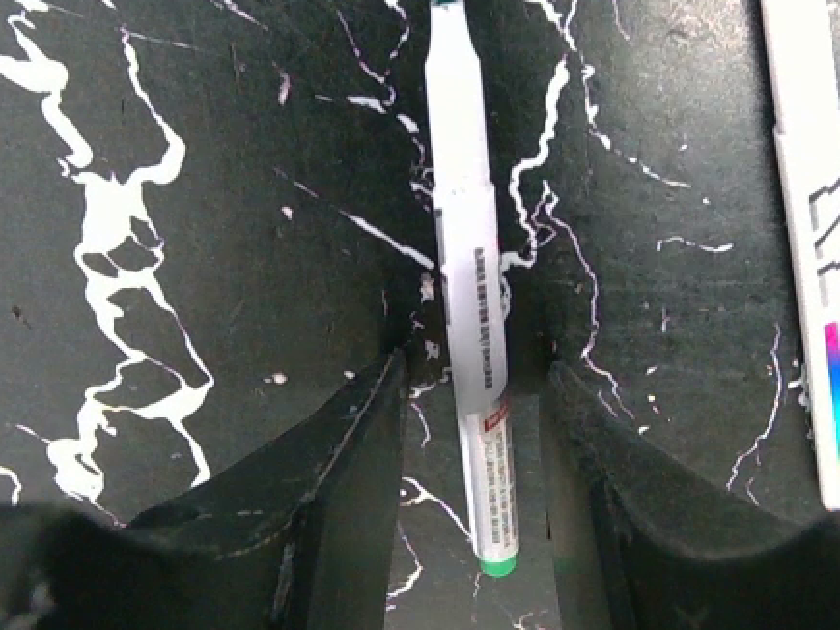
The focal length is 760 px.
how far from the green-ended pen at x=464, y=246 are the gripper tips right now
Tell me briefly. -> Measured at the fingertips, my distance to the green-ended pen at x=464, y=246 is 35 mm.
